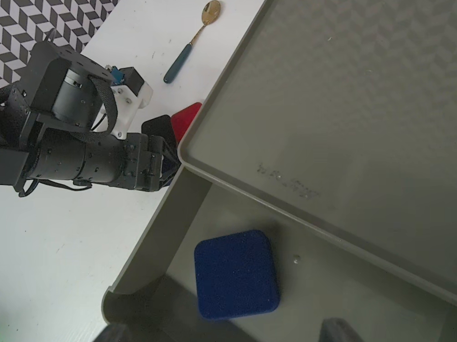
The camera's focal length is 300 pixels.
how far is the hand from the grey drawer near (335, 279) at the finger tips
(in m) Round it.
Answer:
~0.15 m
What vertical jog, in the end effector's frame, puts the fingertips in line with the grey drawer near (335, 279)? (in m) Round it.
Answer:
0.08 m down
